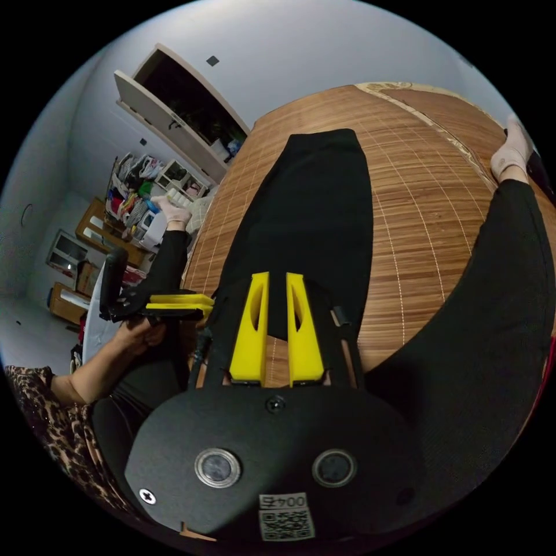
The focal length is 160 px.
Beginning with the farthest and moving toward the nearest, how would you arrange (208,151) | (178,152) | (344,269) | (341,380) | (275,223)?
(178,152) > (208,151) > (275,223) > (344,269) > (341,380)

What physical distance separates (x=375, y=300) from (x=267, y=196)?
1.222 ft

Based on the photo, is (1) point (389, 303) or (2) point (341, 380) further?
(1) point (389, 303)

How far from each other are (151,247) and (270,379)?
10.577ft

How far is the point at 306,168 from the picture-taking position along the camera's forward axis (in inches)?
14.84

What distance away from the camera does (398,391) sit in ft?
0.515

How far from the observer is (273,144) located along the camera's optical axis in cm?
58.0

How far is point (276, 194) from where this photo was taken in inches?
15.63

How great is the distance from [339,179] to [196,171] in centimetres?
298.1

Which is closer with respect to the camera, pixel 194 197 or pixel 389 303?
pixel 389 303

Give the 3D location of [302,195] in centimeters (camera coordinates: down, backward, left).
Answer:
(-20.5, -35.0, -5.4)

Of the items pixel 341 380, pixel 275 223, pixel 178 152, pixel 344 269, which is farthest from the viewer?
pixel 178 152

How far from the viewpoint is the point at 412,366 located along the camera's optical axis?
0.526 feet

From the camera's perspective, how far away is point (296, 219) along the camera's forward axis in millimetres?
333

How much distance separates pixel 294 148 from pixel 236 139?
3.684m

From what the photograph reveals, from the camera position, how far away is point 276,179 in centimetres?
42.2

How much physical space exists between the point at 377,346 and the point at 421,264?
145 mm

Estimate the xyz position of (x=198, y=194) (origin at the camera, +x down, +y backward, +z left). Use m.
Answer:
(-1.537, -2.392, 1.424)

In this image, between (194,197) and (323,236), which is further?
(194,197)

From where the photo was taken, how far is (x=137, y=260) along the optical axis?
128.59 inches

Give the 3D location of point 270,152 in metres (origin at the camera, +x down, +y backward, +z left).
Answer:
(-0.548, -0.556, 0.038)

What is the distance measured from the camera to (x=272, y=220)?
0.365m

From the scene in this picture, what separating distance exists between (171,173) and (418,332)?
10.621 feet
